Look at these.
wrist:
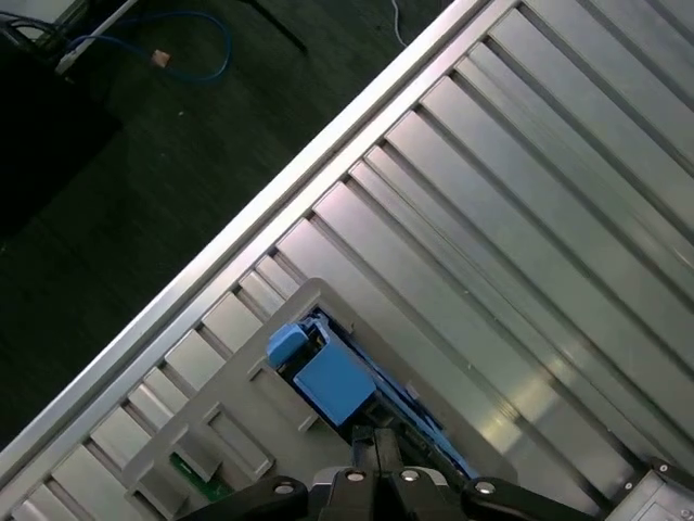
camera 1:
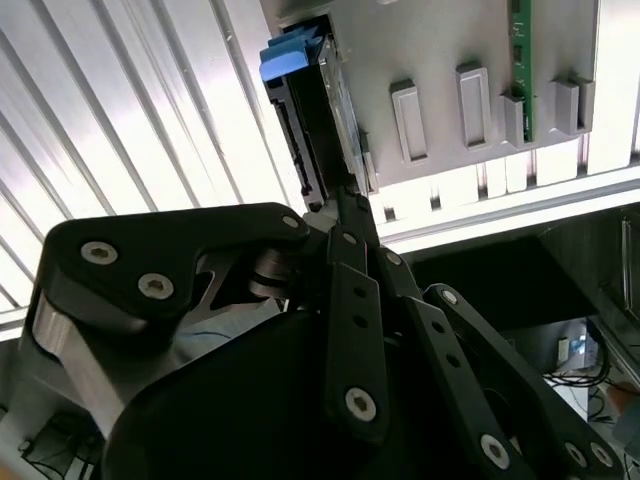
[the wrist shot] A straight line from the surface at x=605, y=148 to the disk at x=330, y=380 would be 30.4 centimeters long.
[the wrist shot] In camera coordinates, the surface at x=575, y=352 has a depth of 32.9 centimeters.
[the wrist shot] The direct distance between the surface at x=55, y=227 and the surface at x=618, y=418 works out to 129.7 centimeters.
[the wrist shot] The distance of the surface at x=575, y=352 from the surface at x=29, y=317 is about 129.2 centimeters.
